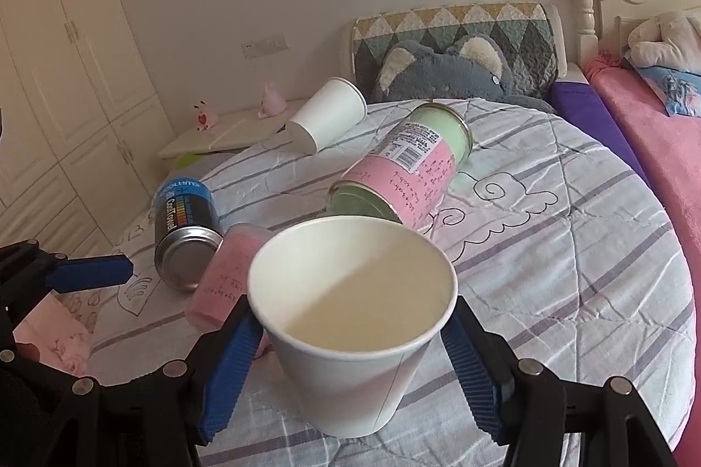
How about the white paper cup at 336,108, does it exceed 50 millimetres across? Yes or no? yes
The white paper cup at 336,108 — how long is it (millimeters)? 107
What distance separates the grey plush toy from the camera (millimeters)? 820
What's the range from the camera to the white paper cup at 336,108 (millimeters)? 399
